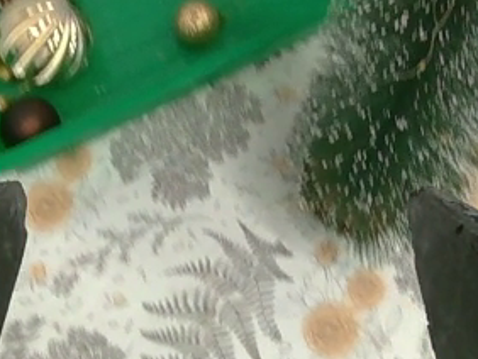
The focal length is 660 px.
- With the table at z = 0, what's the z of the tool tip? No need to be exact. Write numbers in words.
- Thirty-seven centimetres.
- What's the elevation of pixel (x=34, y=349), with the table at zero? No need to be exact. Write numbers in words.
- Zero centimetres.
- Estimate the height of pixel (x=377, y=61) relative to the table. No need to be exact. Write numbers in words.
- Twenty-three centimetres.
